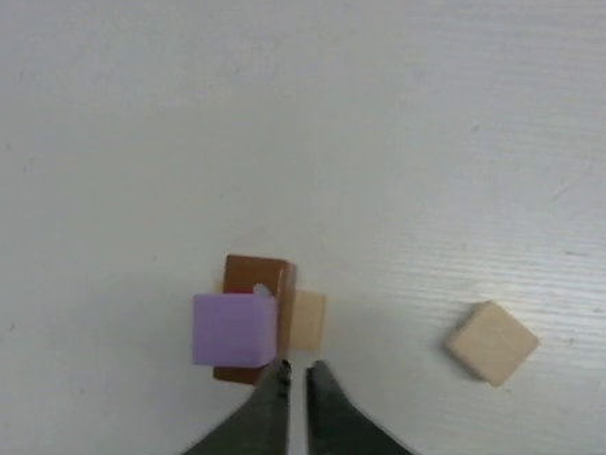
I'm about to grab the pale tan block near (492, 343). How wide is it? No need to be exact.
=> 0.03 meters.
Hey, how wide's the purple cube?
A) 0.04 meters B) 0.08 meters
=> A)
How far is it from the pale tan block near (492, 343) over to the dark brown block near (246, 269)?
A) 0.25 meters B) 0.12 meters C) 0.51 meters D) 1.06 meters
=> B)
